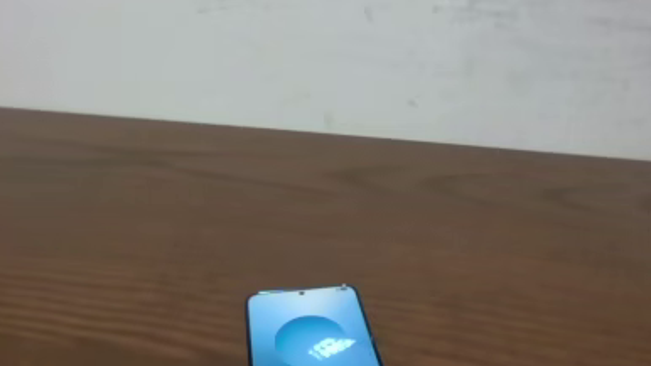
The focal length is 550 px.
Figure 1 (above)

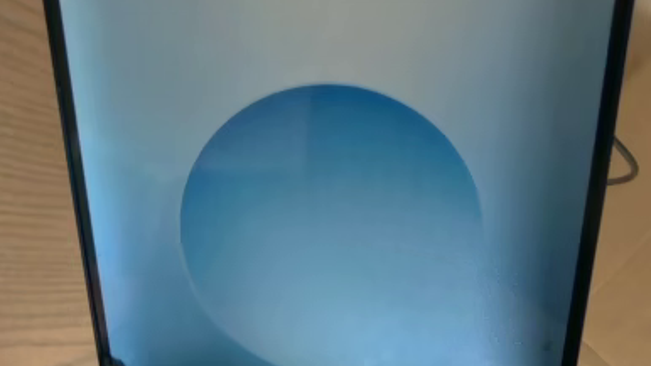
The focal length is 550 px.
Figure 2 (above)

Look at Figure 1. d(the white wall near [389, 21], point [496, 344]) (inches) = 14.0
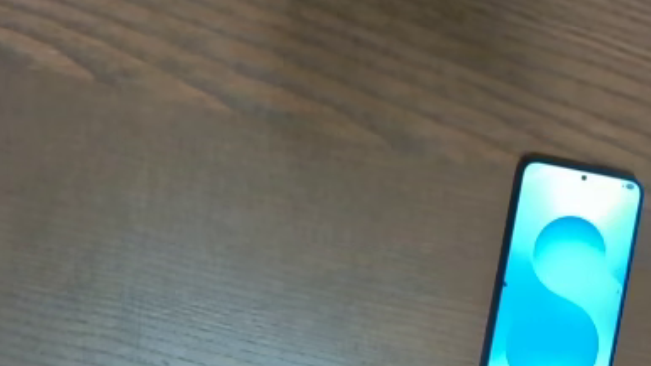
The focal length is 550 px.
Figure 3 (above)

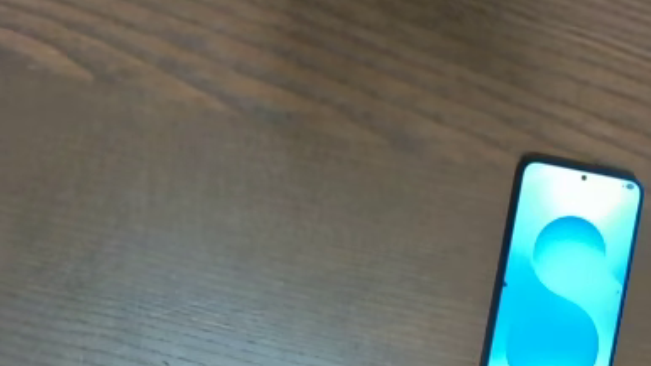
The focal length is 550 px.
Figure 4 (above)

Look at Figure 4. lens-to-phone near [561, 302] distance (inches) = 11.8
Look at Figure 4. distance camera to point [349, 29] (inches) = 12.1
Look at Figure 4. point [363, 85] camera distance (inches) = 12.0
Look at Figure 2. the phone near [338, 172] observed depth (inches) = 3.0
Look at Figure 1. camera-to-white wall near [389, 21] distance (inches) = 22.4
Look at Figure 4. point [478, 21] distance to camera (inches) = 12.3
